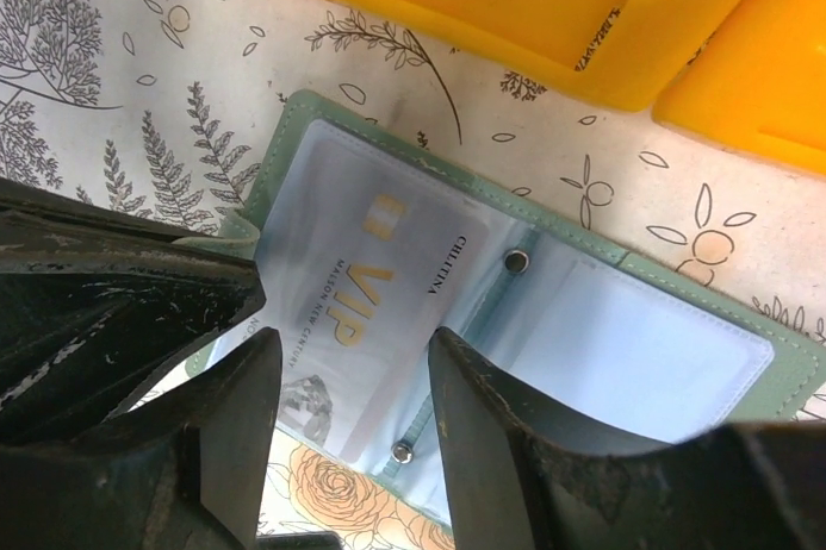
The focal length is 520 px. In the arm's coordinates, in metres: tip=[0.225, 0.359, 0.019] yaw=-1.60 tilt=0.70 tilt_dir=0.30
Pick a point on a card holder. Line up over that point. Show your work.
Card holder: pixel (581, 317)
Where the gripper would land: (365, 324)
Gap right in the picture ≈ 0.063 m
Gap up in the picture ≈ 0.007 m
Picture right, in the arm's axes = (cos(yaw), sin(yaw)) = (cos(-1.60), sin(-1.60)) = (-0.029, -1.000)
Picture up, in the arm's axes = (-sin(yaw), cos(yaw)) = (1.000, -0.029)
Move = gap right × picture right + gap up × picture up = 0.063 × (-0.029, -1.000) + 0.007 × (1.000, -0.029) = (0.005, -0.063) m
Target = tip + move = (0.225, 0.359) + (0.005, -0.063) = (0.230, 0.296) m
Distance to move = √(0.005² + (-0.063)²) = 0.063 m
Lined up before the move (within 0.02 m)? 0.063 ≥ 0.02, so no
